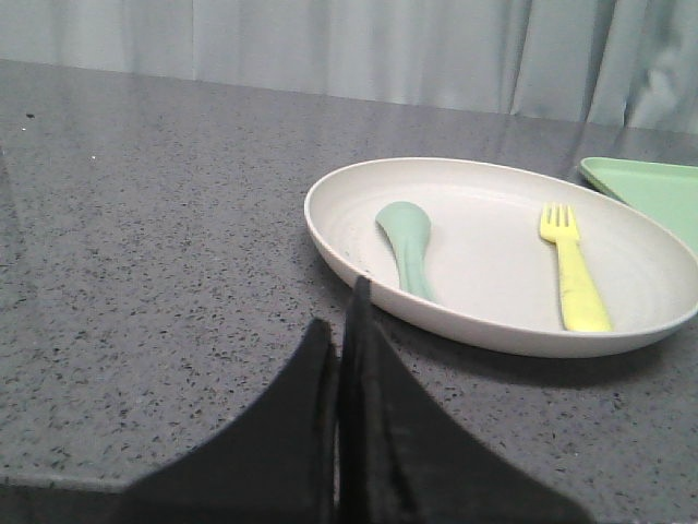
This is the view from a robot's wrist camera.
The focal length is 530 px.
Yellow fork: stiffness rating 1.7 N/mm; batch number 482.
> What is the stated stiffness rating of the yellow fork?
The stated stiffness rating of the yellow fork is 1.7 N/mm.
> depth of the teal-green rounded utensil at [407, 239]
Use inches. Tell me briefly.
The camera sees the teal-green rounded utensil at [407, 239] at a depth of 12.9 inches.
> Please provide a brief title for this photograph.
Tableware on a Speckled Surface
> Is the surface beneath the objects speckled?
Yes, the surface has a speckled pattern.
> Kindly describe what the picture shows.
A cream-white plate holding a pale green utensil and a yellow fork rests on a dark speckled surface, with a light green object behind it and a dark gripper in the foreground.
